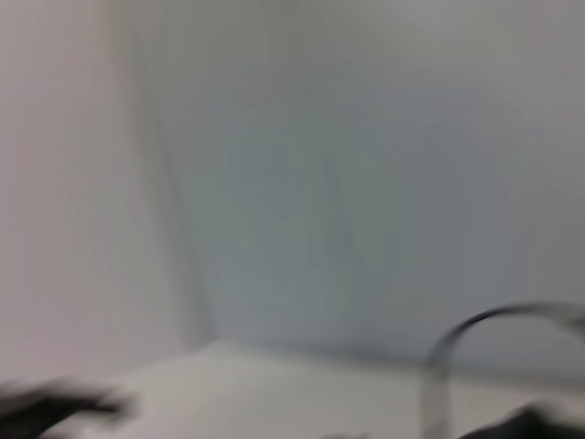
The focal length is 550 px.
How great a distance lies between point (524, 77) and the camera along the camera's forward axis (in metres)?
0.54

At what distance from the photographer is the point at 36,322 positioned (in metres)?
0.80

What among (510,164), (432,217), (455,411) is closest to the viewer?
(455,411)

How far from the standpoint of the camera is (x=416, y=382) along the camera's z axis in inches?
22.40

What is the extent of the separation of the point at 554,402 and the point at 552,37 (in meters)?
0.33

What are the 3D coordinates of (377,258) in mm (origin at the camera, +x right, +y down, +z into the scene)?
(107, 51, 744)

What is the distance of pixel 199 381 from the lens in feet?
2.28

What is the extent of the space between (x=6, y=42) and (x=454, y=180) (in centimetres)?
64.8

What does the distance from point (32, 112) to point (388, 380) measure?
622 millimetres

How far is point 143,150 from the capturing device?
912mm

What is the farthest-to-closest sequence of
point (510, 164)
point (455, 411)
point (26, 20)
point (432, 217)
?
point (26, 20), point (432, 217), point (510, 164), point (455, 411)

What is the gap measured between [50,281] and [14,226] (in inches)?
3.66

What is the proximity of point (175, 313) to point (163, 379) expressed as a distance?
200mm

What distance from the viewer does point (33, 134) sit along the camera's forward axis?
80.8 centimetres

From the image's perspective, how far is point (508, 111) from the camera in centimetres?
56.0

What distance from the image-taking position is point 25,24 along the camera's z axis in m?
0.81

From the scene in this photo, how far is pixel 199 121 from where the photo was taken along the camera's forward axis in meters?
0.97

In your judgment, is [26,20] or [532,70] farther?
[26,20]

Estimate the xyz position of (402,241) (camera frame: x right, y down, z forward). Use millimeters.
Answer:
(133, 27, 706)

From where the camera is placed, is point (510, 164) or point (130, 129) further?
point (130, 129)

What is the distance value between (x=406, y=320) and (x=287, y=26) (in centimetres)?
43.1

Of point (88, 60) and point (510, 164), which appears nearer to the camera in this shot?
point (510, 164)

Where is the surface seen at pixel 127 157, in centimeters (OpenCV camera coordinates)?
(-27.5, -10.1, 89.4)
